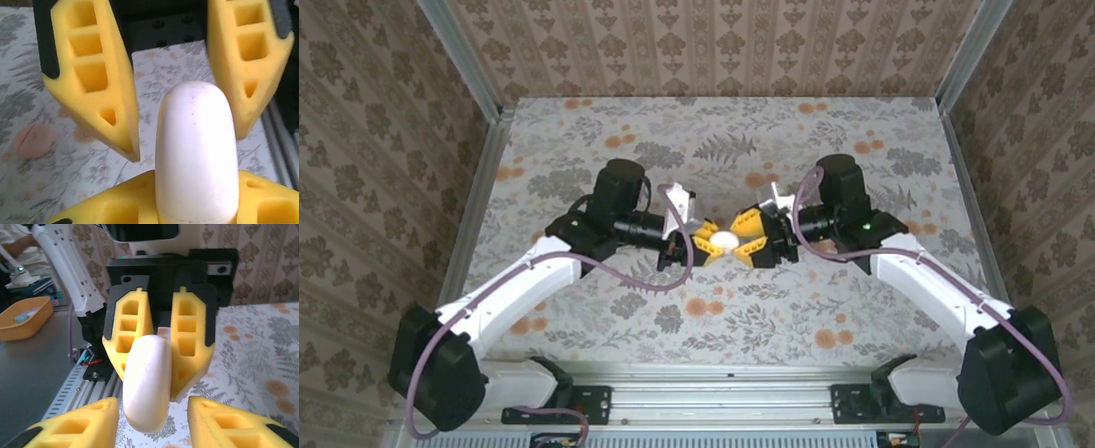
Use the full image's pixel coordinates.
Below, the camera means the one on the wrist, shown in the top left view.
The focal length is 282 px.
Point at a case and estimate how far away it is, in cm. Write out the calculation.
Pixel: (196, 155)
Edge pixels: (155, 168), (237, 168)
Size in the image = 237 − 155 = 82 px
Actual size ≈ 1.9 cm
Distance from the camera = focal length × actual size ÷ size in the image = 282 × 1.9 ÷ 82 = 6.5 cm
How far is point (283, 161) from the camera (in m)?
0.384
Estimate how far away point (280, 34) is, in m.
0.099
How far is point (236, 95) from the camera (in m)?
0.095
